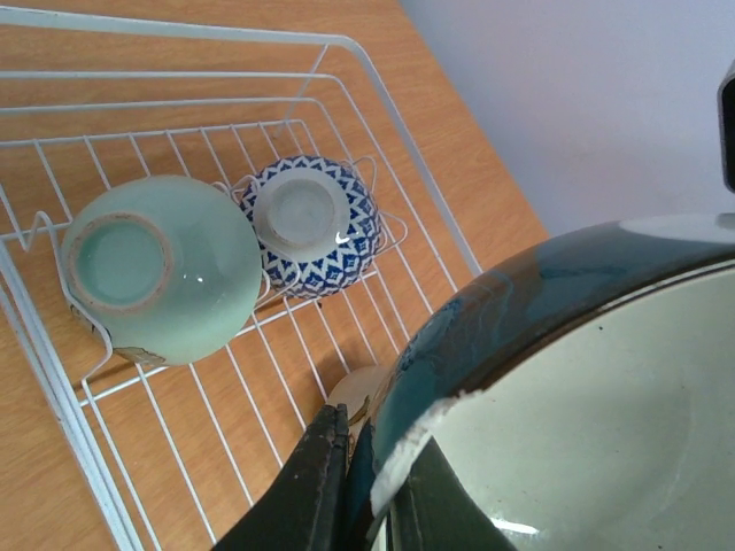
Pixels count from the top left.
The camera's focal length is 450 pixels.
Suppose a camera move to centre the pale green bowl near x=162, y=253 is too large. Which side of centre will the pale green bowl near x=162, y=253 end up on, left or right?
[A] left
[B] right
B

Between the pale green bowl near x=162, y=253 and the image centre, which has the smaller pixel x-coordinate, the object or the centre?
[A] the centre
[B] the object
B

